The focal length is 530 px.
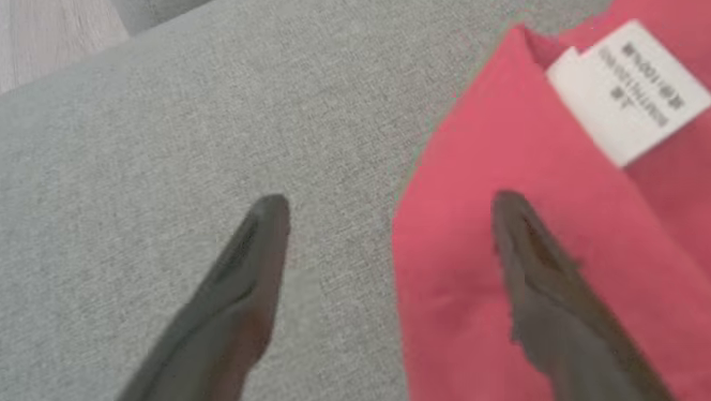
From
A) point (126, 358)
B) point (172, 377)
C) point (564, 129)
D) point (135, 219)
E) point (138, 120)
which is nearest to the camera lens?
point (172, 377)

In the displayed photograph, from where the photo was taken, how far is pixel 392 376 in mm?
160

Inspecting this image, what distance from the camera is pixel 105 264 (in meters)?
0.20

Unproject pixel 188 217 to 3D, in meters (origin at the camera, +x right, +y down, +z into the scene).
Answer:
(-0.063, 0.006, 0.203)

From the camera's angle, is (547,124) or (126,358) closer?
(547,124)

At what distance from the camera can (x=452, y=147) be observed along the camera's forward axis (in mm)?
123

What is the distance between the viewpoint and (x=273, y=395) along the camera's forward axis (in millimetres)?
166

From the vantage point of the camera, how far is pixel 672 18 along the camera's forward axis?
0.380 ft

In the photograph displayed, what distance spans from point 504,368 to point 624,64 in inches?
2.77

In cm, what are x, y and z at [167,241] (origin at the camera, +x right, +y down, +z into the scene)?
(-7.0, 1.5, 20.0)

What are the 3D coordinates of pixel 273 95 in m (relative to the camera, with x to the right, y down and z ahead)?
(-0.035, -0.044, 0.222)

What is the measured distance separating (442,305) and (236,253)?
0.170ft

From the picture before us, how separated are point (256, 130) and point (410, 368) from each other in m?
0.12

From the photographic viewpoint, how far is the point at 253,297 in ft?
0.27

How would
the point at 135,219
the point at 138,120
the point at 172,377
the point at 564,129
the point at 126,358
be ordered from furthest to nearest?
the point at 138,120
the point at 135,219
the point at 126,358
the point at 564,129
the point at 172,377

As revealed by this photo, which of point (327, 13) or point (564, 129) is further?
point (327, 13)

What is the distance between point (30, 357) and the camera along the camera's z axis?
0.630ft

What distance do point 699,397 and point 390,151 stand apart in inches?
4.93

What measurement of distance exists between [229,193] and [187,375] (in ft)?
0.45

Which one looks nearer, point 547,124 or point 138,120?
point 547,124

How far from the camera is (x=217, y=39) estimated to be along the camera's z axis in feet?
0.83

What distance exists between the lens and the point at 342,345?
0.550ft

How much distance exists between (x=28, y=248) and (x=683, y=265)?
0.23 meters
